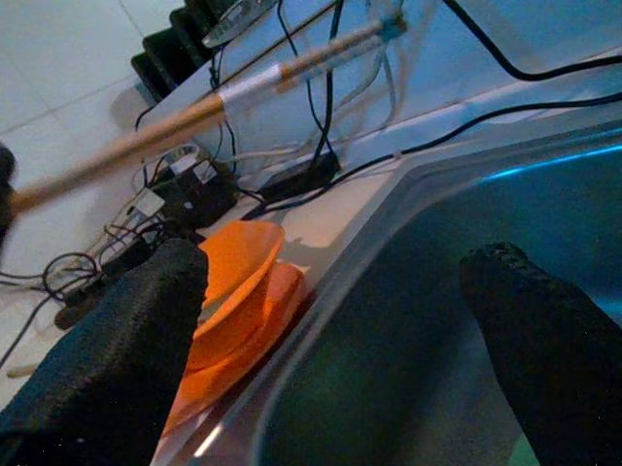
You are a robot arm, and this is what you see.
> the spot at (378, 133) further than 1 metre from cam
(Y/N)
N
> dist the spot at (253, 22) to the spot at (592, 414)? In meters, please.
0.541 metres
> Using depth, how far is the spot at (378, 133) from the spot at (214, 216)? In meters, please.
0.360 metres
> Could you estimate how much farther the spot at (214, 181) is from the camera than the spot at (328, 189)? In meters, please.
0.192 metres
